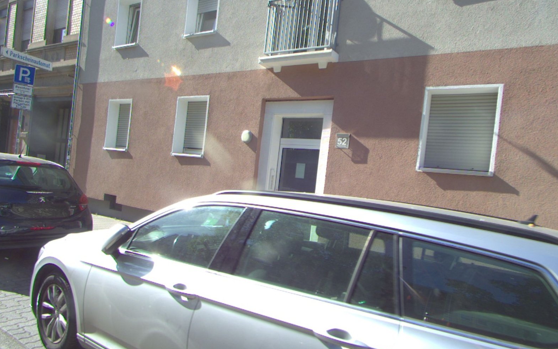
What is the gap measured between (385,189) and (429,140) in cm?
111

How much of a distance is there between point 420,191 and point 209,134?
4.80 meters

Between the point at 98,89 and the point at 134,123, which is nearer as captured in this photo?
the point at 134,123

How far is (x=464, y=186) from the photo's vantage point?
5241 millimetres

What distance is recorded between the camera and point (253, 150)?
24.4ft

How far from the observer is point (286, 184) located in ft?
24.5

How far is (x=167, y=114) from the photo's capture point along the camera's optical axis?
353 inches

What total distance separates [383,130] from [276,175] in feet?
8.39

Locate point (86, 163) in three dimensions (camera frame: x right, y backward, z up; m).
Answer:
(-5.81, -10.77, 0.30)

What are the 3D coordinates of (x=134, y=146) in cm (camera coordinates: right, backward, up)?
(-391, -962, 71)

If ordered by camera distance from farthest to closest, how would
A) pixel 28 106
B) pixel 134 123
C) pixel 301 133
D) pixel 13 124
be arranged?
pixel 13 124 > pixel 134 123 > pixel 28 106 > pixel 301 133

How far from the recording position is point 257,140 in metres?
7.42

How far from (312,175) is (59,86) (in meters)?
9.75

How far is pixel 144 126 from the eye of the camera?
9.46m

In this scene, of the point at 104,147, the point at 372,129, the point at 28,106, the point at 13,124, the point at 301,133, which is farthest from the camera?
the point at 13,124

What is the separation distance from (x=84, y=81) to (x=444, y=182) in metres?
10.7

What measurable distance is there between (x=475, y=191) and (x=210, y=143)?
548 cm

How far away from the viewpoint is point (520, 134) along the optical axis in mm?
4911

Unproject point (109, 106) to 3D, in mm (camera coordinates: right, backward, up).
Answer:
(-4885, -10385, 1877)

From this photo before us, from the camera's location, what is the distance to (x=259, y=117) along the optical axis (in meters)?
7.41

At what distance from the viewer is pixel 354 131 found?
6.27 metres

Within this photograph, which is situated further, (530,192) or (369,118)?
(369,118)

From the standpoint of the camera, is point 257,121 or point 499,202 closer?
point 499,202
